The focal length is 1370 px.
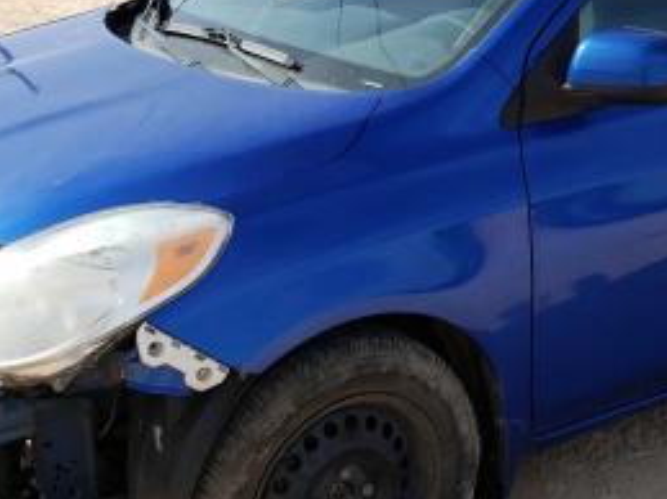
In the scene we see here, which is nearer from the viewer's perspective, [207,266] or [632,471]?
[207,266]

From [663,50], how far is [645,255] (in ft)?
1.77

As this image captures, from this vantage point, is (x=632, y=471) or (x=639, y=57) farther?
(x=632, y=471)

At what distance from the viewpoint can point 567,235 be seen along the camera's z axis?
10.5 feet

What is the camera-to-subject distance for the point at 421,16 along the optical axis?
346 centimetres

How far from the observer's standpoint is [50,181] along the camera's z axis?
2.97m

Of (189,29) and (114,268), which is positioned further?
(189,29)

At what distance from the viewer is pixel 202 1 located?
4038mm

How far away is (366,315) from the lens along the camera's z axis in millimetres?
2944

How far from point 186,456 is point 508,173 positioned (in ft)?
3.14

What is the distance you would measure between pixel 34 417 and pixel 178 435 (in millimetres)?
287

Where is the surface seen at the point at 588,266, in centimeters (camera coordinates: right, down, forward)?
(61, 4, 326)

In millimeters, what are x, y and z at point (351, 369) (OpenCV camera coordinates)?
(41, 258, 2973)

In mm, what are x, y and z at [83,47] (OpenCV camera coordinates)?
(-685, -559, 3849)

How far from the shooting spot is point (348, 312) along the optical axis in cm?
291

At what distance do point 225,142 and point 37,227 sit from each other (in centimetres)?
44

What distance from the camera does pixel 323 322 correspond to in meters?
2.88

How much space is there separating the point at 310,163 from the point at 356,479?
29.4 inches

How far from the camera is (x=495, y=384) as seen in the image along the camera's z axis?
3230 mm

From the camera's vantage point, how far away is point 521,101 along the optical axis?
10.4 feet

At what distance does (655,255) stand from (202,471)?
1.26 metres
